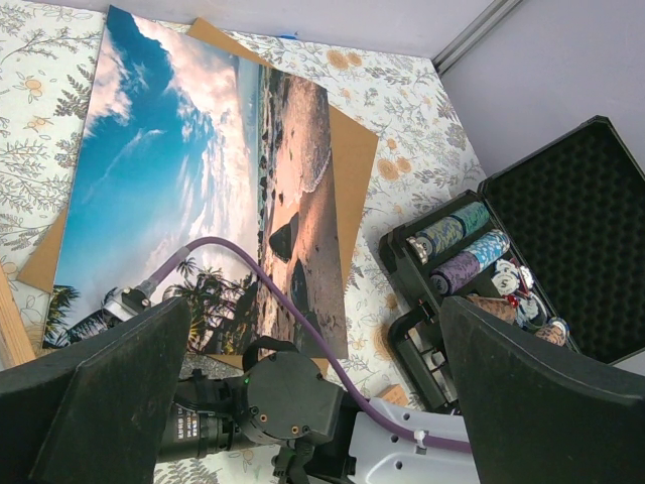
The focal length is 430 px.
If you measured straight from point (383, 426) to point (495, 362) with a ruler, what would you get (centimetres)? 25
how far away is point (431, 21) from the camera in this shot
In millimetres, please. 765
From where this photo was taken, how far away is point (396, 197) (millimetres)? 650
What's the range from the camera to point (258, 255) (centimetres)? 49
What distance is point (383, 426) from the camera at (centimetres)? 32
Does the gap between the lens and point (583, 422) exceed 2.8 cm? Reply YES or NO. YES
